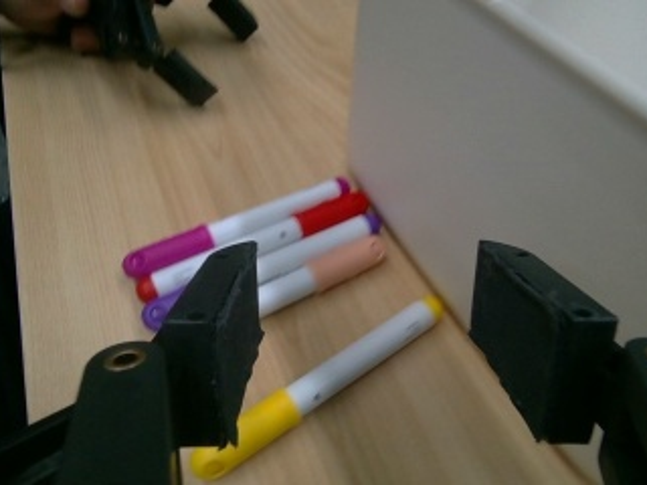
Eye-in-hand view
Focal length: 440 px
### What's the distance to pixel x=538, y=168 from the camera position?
13.6 centimeters

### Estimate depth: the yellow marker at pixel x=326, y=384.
19.5 centimeters

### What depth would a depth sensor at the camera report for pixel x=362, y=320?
22.9 centimeters

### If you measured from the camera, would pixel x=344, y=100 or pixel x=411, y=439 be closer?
pixel x=411, y=439

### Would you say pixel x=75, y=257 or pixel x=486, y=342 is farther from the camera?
pixel x=75, y=257

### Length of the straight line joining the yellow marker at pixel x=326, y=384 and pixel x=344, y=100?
22.4 centimeters

